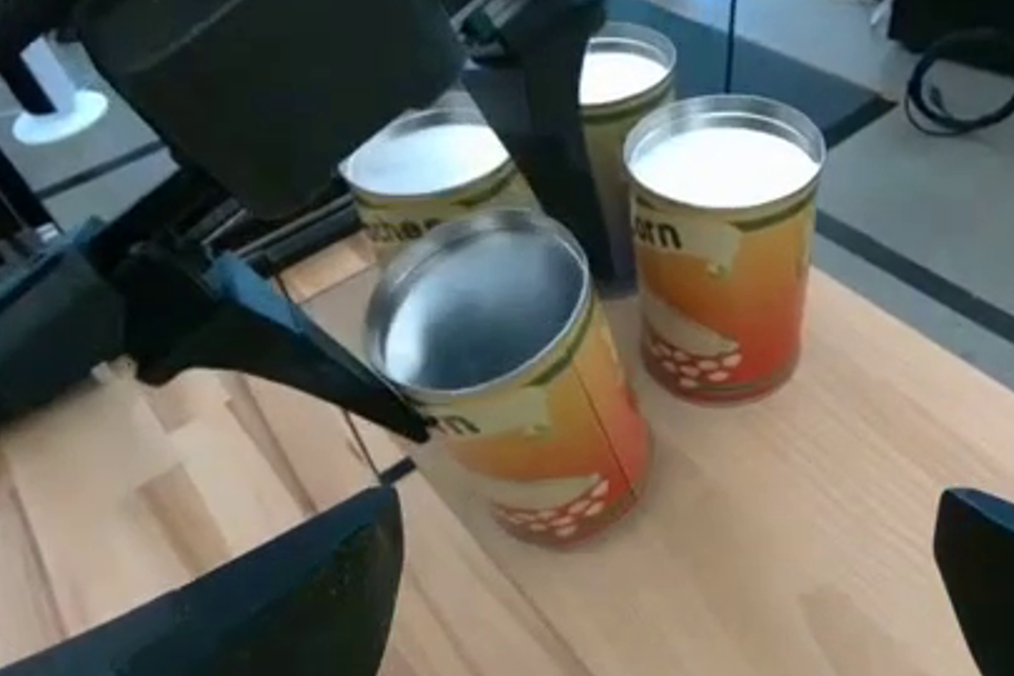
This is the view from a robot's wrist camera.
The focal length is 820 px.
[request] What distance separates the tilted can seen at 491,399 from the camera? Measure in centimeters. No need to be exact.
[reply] Around 22 centimeters
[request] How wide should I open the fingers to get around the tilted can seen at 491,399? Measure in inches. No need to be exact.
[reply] Around 2 inches
